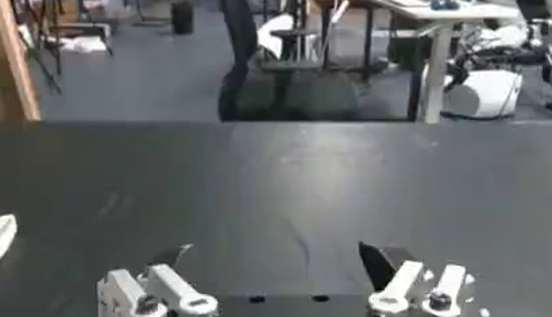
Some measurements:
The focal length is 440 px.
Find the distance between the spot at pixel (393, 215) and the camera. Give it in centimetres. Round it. 41cm
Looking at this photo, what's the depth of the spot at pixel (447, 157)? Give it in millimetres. 522mm
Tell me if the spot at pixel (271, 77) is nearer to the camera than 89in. Yes
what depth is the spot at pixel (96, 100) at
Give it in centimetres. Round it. 307cm
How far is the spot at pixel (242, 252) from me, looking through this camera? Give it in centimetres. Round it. 36cm
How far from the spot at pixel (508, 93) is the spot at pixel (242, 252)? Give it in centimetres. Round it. 273cm
